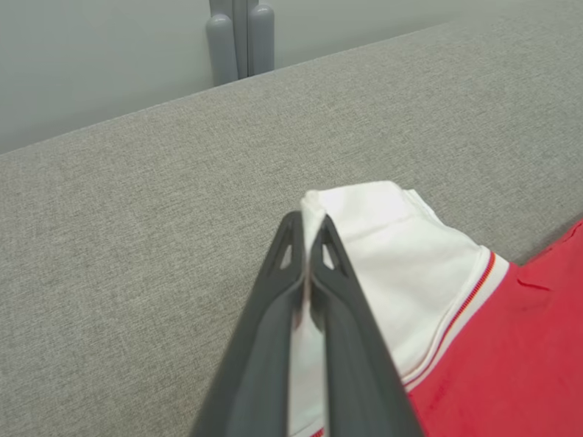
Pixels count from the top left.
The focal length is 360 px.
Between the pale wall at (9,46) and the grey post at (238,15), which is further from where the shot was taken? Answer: the grey post
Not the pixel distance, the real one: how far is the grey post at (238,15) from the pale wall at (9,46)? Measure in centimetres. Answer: 30 cm
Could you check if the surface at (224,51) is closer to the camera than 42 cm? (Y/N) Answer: N
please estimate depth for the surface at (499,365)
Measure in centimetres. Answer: 19 cm
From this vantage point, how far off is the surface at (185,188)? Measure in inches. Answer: 9 in
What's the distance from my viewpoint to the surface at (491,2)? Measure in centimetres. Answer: 73 cm
